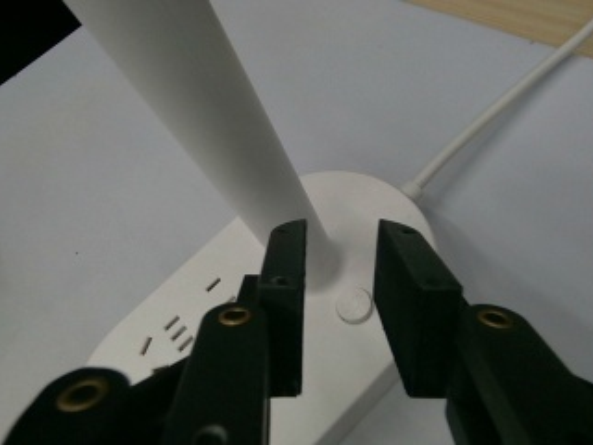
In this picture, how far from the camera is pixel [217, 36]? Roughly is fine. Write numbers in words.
seventy-six millimetres
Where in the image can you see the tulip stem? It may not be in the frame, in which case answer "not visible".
not visible
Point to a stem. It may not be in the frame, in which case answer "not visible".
[188, 102]
